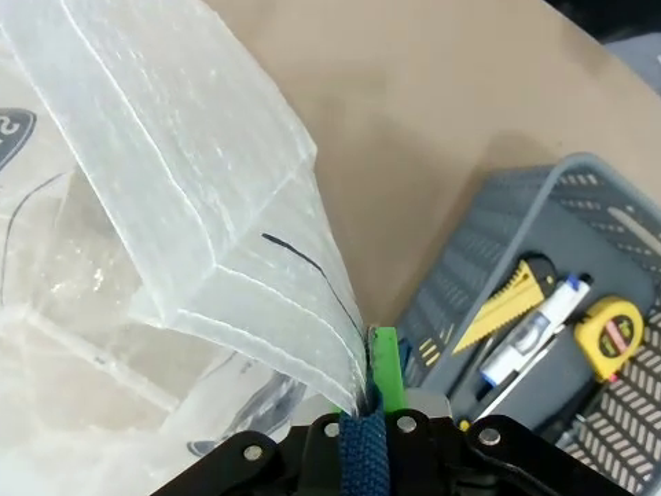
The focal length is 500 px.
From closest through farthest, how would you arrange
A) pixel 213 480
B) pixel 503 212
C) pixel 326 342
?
pixel 213 480 < pixel 326 342 < pixel 503 212

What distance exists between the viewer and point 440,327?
28.1 centimetres

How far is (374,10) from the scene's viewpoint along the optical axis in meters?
0.356

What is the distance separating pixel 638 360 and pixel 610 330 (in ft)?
0.165

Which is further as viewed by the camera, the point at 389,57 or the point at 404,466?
the point at 389,57

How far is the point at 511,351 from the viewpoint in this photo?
1.185 feet

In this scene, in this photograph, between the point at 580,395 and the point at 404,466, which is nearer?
the point at 404,466

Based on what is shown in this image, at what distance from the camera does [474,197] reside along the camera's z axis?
1.202 feet

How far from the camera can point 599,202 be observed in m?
0.293

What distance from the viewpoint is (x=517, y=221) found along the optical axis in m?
0.255

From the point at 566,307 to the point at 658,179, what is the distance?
0.467ft

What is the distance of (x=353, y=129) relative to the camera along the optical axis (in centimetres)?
36.6

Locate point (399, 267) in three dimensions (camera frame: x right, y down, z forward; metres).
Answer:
(0.052, 0.014, 0.376)

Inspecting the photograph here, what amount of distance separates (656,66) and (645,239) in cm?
117.7

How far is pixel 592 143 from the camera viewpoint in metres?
0.362

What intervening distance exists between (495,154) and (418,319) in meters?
0.141

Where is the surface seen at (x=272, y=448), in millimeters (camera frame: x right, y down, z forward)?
(-12, 42, 100)
